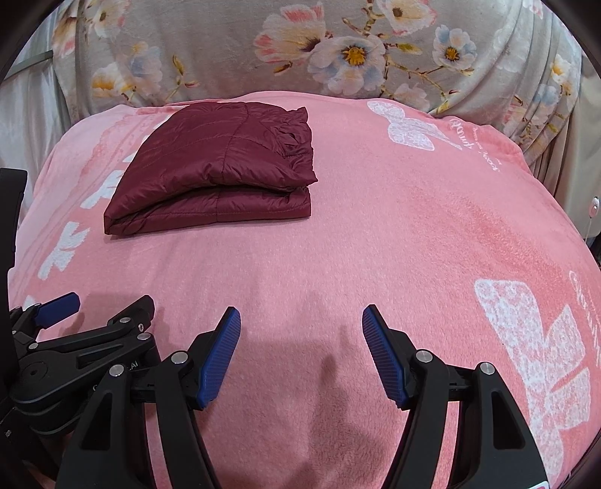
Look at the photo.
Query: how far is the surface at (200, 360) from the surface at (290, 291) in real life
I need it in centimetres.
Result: Straight line: 10.9 centimetres.
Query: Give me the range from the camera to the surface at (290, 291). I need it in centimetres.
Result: Estimated at 17.9 centimetres.
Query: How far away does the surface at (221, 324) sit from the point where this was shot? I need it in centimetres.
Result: I'd say 10.2 centimetres.
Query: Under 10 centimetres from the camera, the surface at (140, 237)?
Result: No
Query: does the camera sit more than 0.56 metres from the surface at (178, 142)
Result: No
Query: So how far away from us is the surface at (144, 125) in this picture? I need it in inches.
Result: It's roughly 17.1 inches from the lens.
